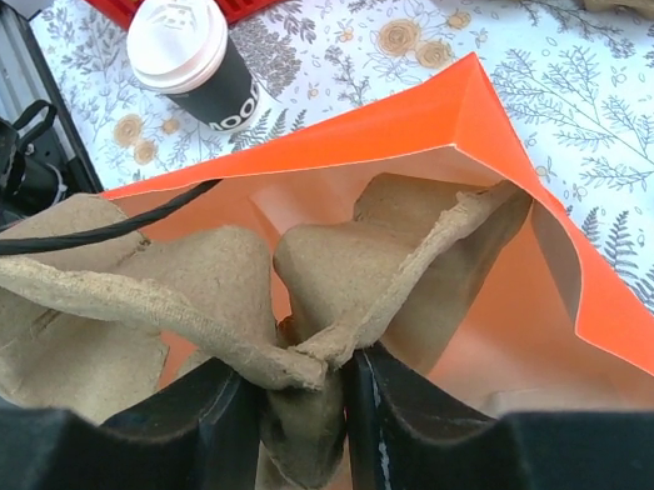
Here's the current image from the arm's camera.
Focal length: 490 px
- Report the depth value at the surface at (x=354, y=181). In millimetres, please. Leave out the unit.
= 149
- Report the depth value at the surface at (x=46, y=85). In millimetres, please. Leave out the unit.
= 596
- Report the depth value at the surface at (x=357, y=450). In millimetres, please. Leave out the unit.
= 102
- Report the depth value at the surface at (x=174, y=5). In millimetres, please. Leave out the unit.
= 396
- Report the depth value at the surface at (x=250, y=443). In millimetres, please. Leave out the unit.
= 102
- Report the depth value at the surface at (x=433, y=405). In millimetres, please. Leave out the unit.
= 80
